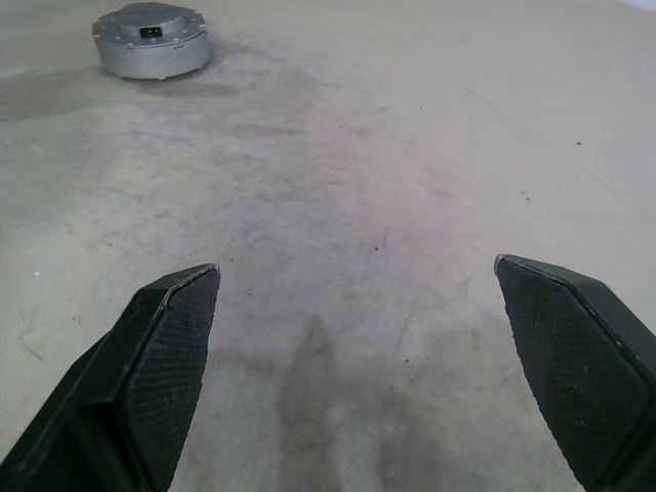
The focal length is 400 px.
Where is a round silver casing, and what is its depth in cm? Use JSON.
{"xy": [152, 40], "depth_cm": 30.4}
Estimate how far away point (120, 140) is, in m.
0.26
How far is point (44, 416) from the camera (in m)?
0.06
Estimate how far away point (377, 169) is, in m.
0.24
